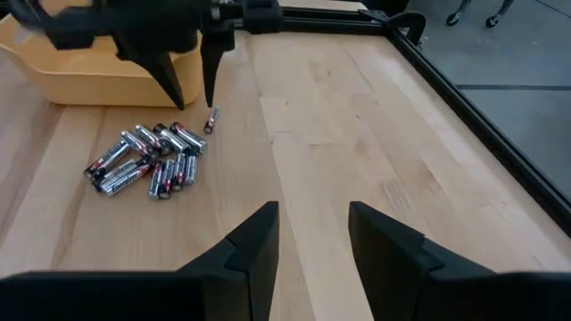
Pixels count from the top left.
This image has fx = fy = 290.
### Find the left/right offset of the silver battery at <137, 173> relative to the tips of the gripper. Measure in metres.
0.155 m to the left

### how much do we shift the wrist sideways to center the fingers on the small dark battery at <159, 144>
Measure in metres.
0.145 m to the left

### Report the depth value at the silver battery at <137, 173>. Measure in metres.
0.279 m

